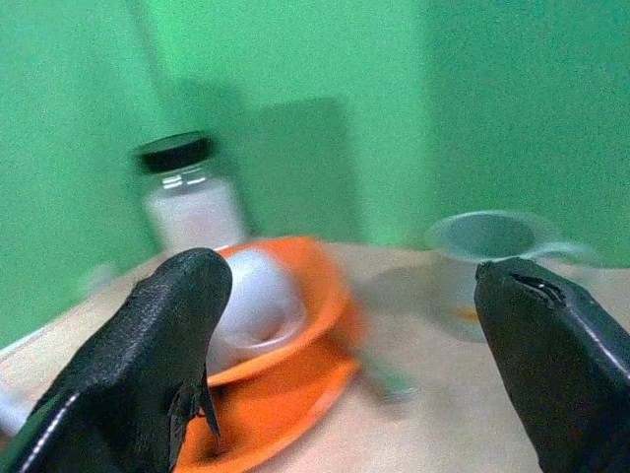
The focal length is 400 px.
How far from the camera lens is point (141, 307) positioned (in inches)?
2.68

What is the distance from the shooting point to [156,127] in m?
0.524

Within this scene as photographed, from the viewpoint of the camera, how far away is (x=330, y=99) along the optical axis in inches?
16.26

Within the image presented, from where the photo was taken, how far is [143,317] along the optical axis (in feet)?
0.216

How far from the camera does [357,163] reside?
16.84 inches

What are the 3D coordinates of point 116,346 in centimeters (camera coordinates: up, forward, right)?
(-1.7, 6.1, -3.1)

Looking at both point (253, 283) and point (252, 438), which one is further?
point (253, 283)

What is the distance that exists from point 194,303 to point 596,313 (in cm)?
7.3

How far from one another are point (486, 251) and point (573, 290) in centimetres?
27.8

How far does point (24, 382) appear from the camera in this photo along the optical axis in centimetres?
37.2

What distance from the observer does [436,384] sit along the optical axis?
0.284m

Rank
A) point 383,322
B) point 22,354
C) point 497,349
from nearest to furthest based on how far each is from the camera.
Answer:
point 497,349, point 383,322, point 22,354

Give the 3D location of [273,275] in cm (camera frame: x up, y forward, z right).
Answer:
(-3.2, 32.0, -3.6)

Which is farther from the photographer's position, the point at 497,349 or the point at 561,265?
the point at 561,265

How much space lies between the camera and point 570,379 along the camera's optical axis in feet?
0.214

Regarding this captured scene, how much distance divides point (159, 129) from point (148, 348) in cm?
52.5

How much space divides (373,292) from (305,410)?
0.151 m

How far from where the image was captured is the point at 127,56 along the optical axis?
49.2cm

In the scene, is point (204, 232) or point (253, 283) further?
point (204, 232)

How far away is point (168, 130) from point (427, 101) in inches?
13.66

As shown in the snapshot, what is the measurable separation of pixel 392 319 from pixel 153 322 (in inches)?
12.18

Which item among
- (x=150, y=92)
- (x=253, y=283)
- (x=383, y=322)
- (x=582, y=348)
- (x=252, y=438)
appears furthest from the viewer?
(x=150, y=92)

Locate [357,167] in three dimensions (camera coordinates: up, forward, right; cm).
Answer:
(7.3, 43.0, 4.2)
